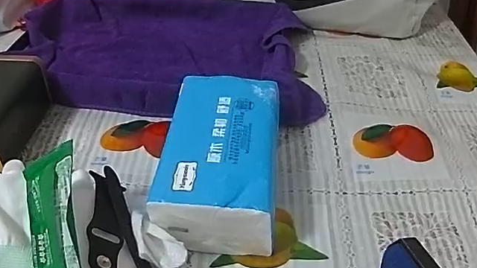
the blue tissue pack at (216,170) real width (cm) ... 8.7
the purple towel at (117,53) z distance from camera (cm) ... 57.4
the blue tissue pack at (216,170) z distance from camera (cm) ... 32.9
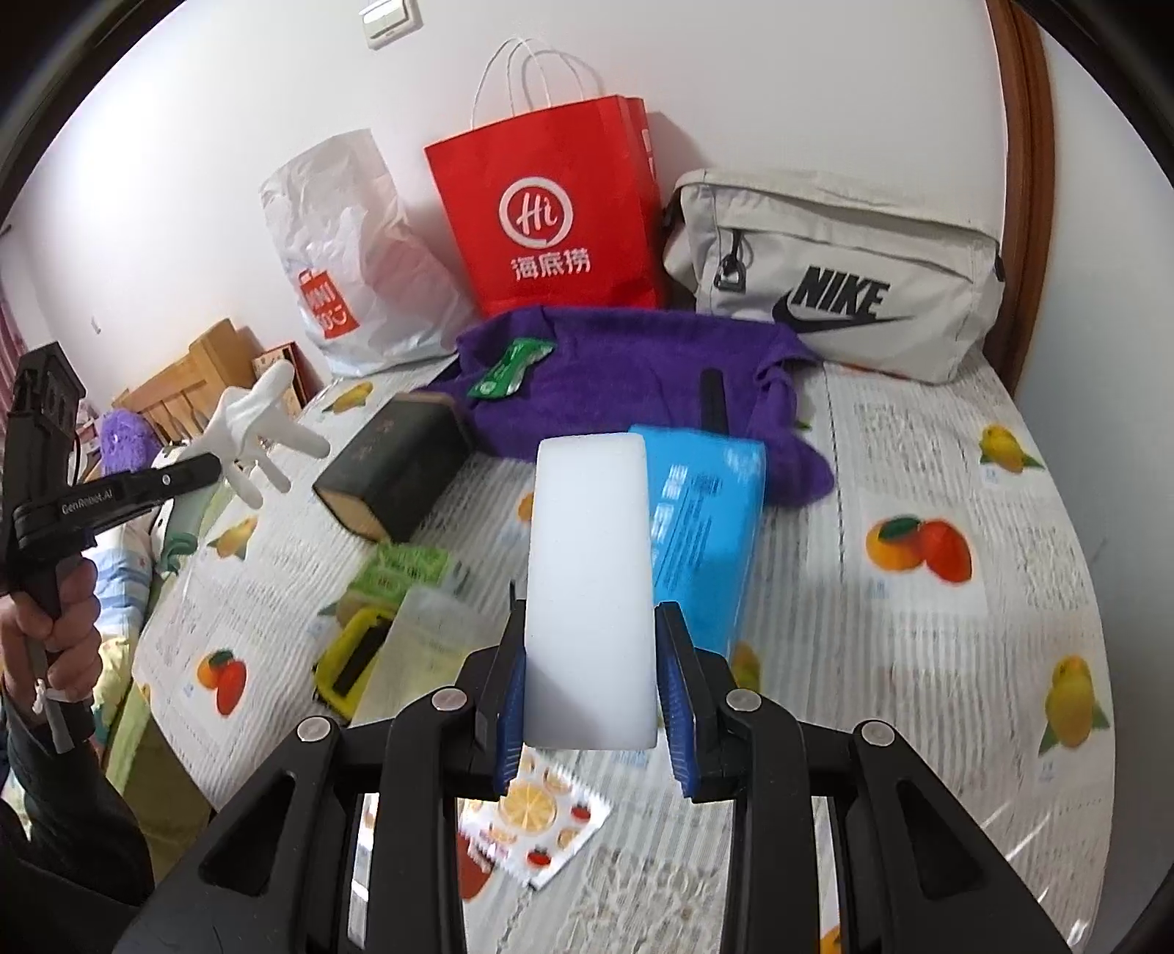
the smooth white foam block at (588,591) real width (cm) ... 3.0
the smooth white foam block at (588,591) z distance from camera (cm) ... 10.7
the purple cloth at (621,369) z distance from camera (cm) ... 43.3
